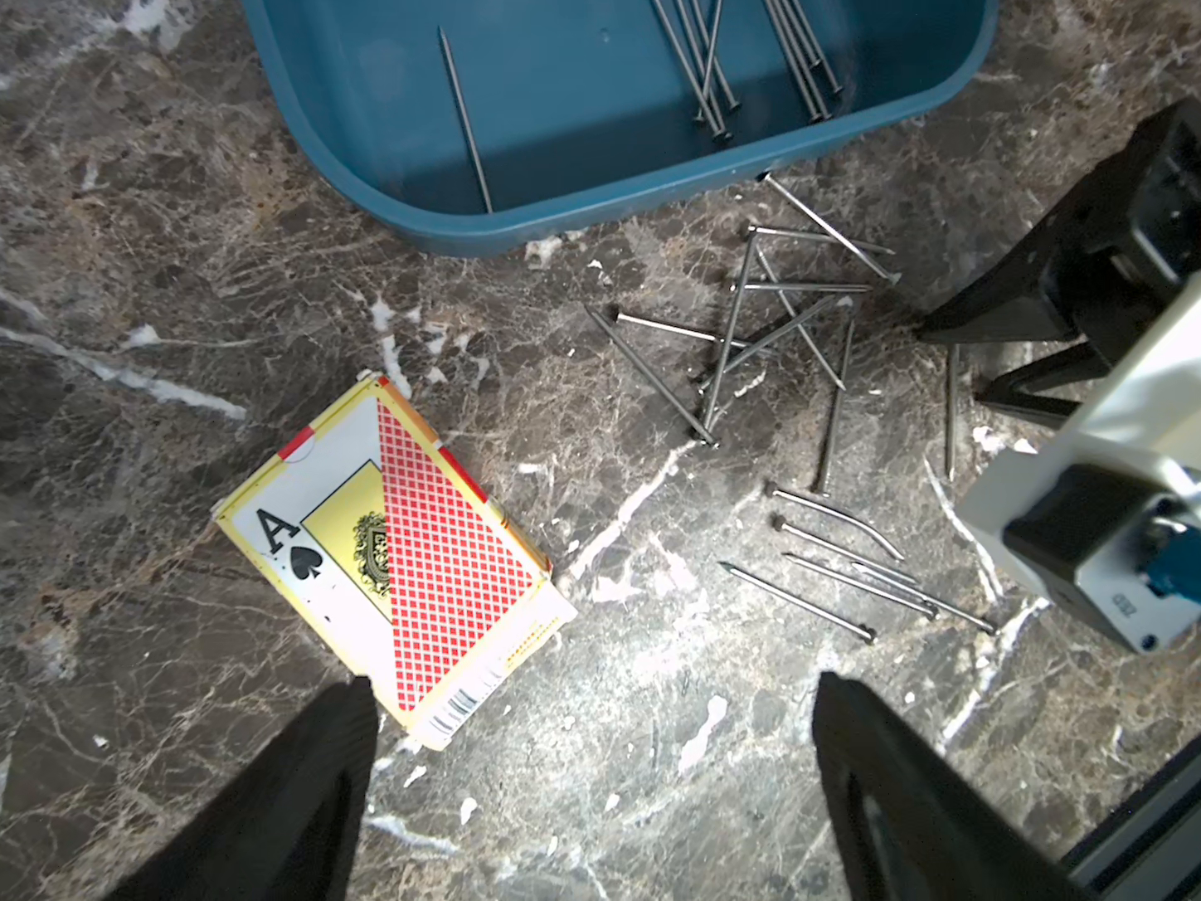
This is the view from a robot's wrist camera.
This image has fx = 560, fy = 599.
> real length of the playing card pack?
Approximately 10 cm
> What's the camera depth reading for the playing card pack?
Approximately 19 cm
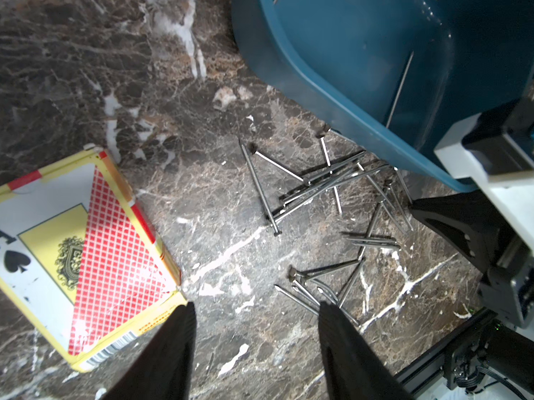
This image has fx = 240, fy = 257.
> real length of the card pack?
Approximately 10 cm
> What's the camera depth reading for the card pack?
Approximately 12 cm
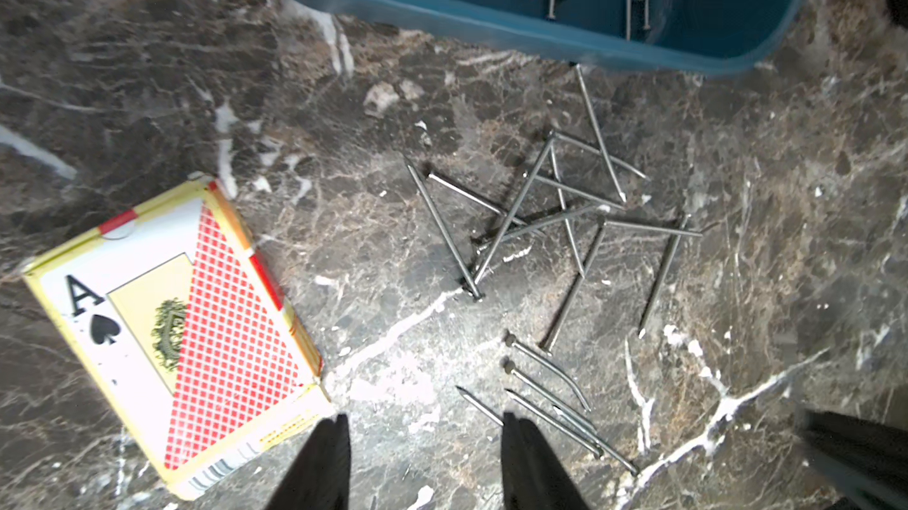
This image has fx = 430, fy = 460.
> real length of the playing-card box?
Approximately 10 cm
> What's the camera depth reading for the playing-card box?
Approximately 16 cm
